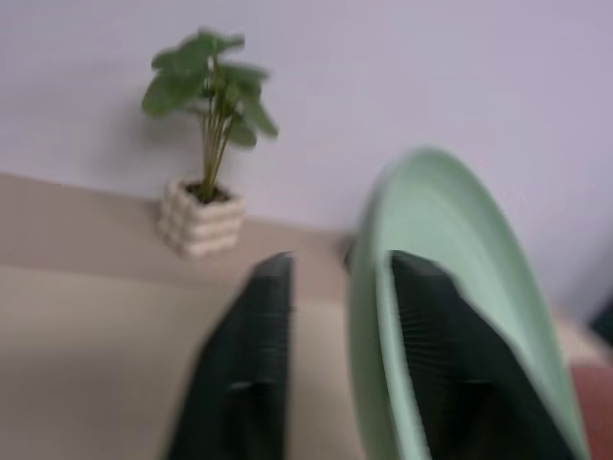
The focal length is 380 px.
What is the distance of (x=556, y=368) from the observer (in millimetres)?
225

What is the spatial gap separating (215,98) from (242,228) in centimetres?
22.3

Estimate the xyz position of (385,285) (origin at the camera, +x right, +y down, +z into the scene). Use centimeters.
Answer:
(2.1, 1.4, 10.0)

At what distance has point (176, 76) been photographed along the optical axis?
1.427ft

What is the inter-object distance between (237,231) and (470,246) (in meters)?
0.38

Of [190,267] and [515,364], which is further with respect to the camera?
[190,267]

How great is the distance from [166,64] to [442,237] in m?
0.37

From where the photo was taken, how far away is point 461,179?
214mm

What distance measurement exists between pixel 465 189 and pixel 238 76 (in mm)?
333

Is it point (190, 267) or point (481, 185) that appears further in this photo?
point (190, 267)

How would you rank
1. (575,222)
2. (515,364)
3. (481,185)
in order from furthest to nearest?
(575,222) → (481,185) → (515,364)

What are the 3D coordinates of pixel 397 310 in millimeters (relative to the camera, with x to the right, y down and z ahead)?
(22, 19, 92)

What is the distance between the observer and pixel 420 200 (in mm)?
198

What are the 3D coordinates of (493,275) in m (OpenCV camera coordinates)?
(0.125, 0.028, 0.250)

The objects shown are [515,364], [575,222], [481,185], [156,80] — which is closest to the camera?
[515,364]

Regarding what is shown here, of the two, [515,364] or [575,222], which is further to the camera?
[575,222]

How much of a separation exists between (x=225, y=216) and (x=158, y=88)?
0.18m

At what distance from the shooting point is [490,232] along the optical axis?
231mm

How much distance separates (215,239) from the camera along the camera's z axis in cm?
52.1

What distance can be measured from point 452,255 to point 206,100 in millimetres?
390

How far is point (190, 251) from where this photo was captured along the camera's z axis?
1.652ft

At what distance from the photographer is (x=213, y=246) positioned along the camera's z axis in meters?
0.53

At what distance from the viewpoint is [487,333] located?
0.07 m
